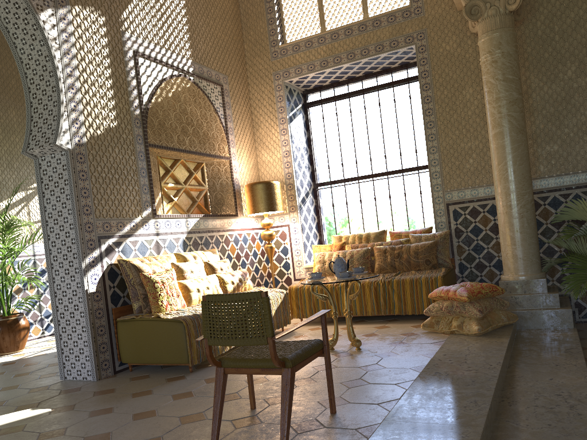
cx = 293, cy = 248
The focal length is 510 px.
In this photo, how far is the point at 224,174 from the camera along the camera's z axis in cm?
1013

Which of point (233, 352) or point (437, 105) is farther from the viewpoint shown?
point (437, 105)

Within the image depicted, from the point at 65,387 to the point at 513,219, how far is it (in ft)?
23.1

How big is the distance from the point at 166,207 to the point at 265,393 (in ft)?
14.9

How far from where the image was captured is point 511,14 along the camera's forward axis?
807cm

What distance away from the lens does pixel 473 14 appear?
817 centimetres

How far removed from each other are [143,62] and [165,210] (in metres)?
2.43

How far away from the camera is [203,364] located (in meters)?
7.09

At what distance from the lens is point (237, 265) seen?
1010 centimetres

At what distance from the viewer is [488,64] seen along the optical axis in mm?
8181

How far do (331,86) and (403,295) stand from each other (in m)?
5.29

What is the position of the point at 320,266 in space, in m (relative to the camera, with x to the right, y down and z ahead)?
(0.52, 0.36, 9.82)

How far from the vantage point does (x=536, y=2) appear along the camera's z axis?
8.59 m

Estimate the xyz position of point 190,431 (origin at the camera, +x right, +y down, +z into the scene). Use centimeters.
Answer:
(-90, 161, 445)

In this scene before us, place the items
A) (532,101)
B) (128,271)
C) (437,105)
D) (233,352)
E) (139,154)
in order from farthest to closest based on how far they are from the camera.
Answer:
(437,105) > (532,101) > (139,154) > (128,271) > (233,352)

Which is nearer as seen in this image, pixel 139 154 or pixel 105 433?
pixel 105 433

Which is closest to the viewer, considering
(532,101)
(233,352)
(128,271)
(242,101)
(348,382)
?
(233,352)

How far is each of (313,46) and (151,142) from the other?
14.0 feet

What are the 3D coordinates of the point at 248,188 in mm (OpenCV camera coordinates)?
(-890, -1190, 10039)

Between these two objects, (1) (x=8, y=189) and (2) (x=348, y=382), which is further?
(1) (x=8, y=189)

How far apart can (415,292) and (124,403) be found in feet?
16.2

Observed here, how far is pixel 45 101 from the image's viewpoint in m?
6.83

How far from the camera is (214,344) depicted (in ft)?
13.5
